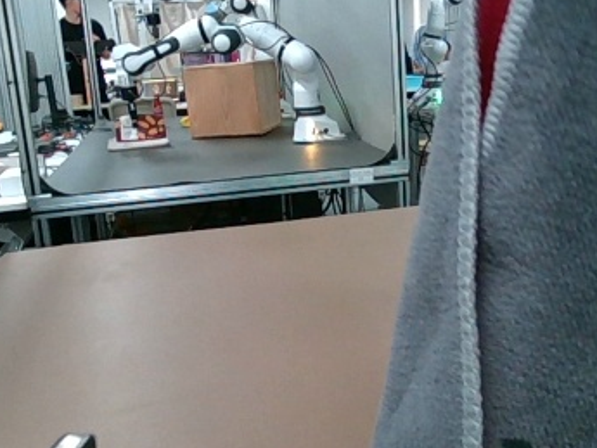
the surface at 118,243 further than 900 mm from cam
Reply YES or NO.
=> YES
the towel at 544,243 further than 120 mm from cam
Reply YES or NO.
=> YES
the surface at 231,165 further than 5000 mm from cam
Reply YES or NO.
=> NO
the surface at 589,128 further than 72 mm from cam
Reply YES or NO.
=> YES
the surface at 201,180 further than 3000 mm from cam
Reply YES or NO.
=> NO
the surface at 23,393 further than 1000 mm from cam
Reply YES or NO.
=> NO
